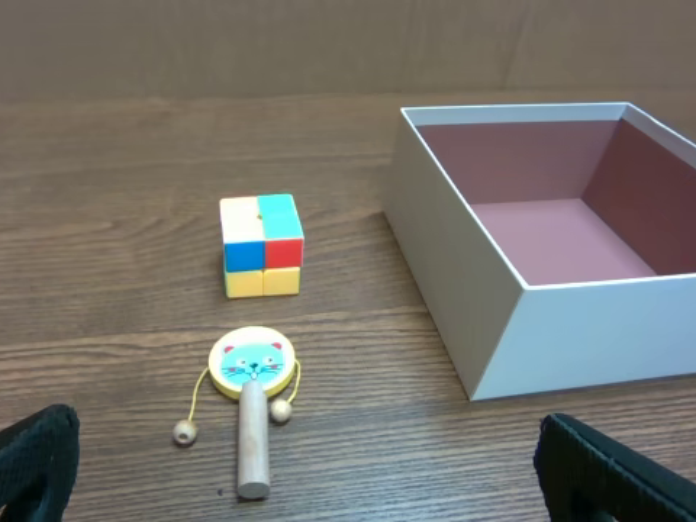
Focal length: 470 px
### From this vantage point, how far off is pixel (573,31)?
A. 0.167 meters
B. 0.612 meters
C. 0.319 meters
B

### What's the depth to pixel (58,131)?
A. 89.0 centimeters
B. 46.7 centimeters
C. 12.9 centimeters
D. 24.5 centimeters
B

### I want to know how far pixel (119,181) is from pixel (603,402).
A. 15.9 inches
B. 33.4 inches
A

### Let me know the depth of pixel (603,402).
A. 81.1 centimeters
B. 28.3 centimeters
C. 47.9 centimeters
B

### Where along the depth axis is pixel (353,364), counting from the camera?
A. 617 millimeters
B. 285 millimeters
B

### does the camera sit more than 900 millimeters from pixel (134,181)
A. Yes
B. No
B

